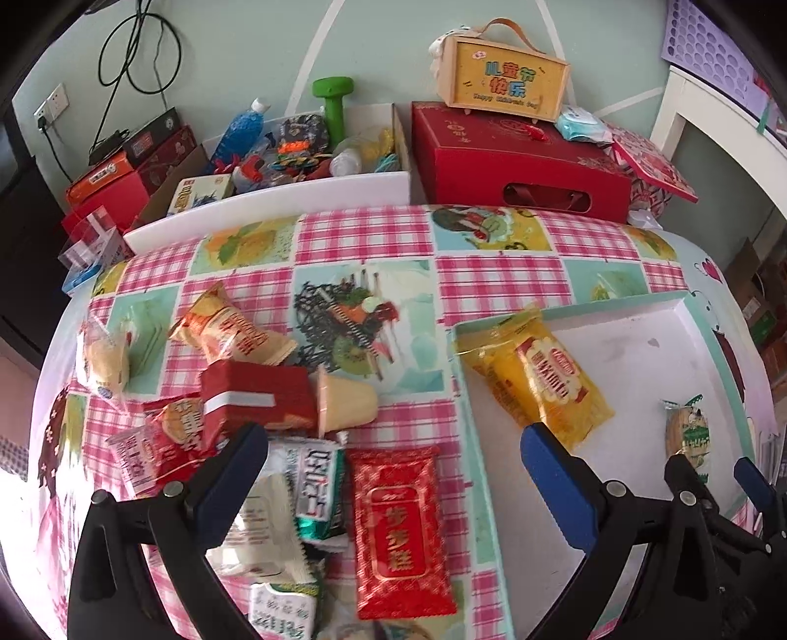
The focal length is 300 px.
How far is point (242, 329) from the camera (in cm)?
19.4
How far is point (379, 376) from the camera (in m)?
0.219
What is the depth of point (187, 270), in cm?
26.1
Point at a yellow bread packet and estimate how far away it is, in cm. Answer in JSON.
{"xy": [546, 384], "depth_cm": 15.7}
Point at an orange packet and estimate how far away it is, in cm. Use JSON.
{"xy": [236, 335], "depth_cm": 19.0}
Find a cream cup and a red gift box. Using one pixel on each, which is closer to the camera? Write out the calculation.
Cream cup: pixel (345, 404), depth ≈ 17.7 cm
Red gift box: pixel (517, 163), depth ≈ 32.3 cm
Depths: 17.7 < 32.3
Closer: cream cup
